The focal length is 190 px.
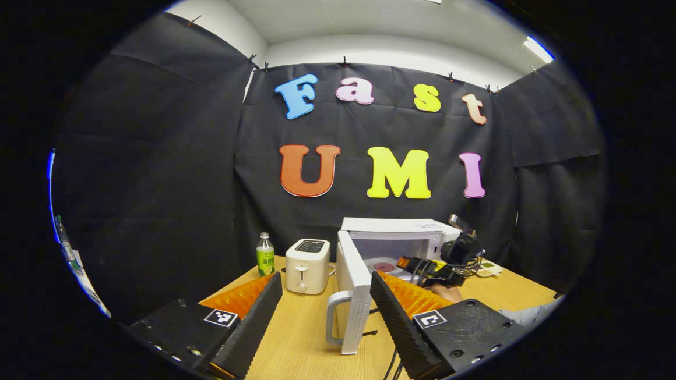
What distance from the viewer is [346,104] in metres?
0.966

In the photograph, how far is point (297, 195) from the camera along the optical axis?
3.051 ft

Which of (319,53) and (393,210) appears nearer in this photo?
(393,210)

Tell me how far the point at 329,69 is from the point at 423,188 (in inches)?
40.35

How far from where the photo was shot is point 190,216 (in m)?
0.650

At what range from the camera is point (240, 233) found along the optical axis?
3.081 feet

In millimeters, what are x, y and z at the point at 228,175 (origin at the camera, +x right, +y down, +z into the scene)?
(-589, -91, 873)

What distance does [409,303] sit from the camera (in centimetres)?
9.1

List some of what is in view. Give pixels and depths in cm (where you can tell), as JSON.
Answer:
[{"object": "green-label bottle", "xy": [264, 255], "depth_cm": 54.8}, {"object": "sleeve", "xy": [521, 315]}]

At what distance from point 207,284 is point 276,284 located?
94.9 cm

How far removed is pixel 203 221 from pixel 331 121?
894 millimetres

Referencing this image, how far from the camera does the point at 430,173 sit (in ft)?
3.062

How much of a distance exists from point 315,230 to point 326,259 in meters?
0.380

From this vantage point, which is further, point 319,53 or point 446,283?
point 319,53

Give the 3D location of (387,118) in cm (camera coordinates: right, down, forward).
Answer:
(28.2, -46.3, 96.2)

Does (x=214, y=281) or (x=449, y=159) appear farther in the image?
(x=449, y=159)

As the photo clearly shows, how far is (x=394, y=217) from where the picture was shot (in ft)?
3.026

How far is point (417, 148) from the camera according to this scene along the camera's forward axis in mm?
949
